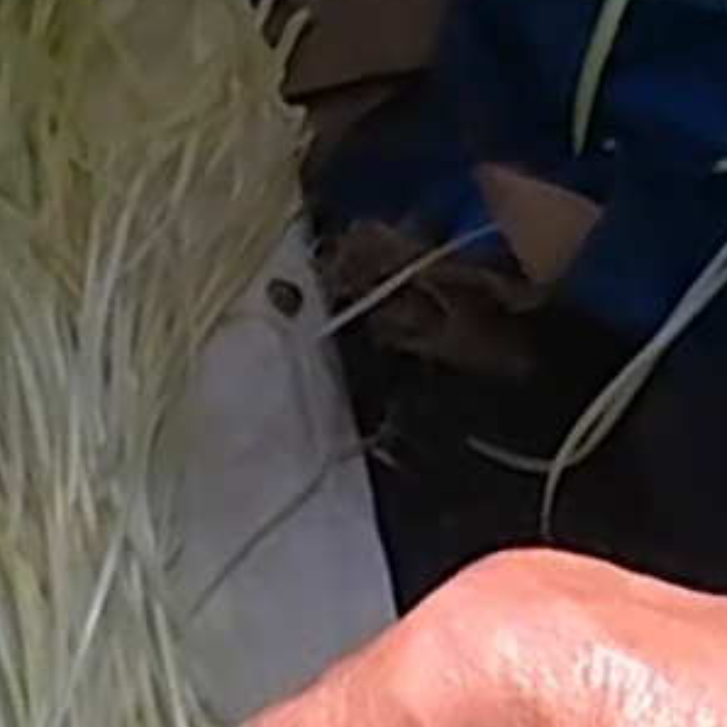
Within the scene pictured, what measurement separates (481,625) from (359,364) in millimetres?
497

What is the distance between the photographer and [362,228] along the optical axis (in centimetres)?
70.9

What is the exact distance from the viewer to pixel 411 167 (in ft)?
2.35

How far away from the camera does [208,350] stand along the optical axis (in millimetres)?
770

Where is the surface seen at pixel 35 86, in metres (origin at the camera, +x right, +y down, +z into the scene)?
(-0.162, -0.137, 0.831)

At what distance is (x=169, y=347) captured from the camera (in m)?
0.76

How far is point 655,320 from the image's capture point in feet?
2.03

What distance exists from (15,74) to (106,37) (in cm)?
4.8

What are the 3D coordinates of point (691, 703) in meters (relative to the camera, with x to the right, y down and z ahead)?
(0.049, 0.051, 0.253)

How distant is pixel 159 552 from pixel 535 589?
1.497 feet

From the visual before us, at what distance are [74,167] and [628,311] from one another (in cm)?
30.8

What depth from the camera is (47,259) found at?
0.78 metres

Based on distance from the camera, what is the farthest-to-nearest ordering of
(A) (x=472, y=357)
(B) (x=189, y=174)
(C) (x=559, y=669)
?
(B) (x=189, y=174) > (A) (x=472, y=357) > (C) (x=559, y=669)

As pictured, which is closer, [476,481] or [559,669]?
[559,669]

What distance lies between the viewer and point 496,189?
62.8cm

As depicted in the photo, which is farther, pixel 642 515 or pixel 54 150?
pixel 54 150

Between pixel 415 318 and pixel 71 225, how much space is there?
18.6cm

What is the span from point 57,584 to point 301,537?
0.11m

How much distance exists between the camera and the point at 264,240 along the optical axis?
2.558 ft

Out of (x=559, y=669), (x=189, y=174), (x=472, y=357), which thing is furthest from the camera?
(x=189, y=174)

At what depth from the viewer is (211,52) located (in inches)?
32.49

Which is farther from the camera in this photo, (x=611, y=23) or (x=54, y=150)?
(x=54, y=150)

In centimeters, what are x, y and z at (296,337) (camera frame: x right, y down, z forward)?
(-3.0, -1.2, 76.5)
